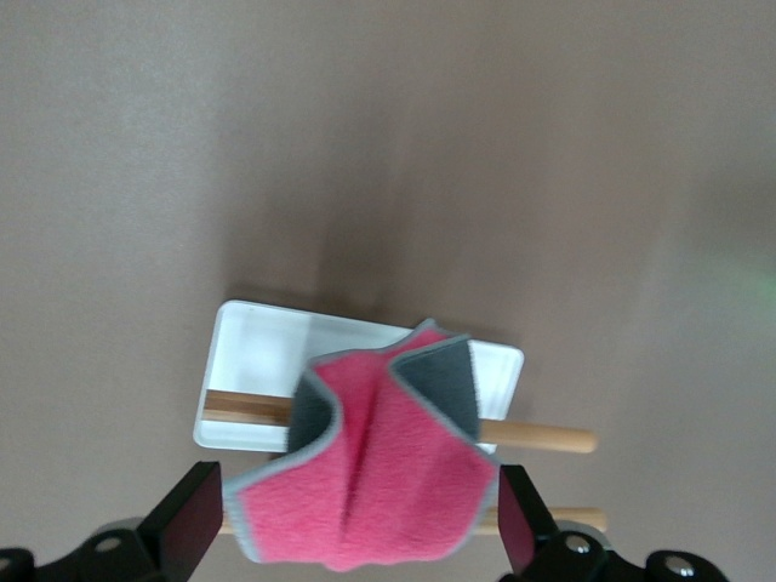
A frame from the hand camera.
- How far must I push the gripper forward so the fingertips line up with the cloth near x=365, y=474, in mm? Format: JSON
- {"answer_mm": 51}
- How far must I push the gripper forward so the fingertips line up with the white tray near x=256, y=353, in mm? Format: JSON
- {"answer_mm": 162}
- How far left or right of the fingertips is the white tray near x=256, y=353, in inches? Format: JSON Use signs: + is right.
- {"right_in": -3.3}
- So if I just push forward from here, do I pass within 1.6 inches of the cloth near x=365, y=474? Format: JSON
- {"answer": true}
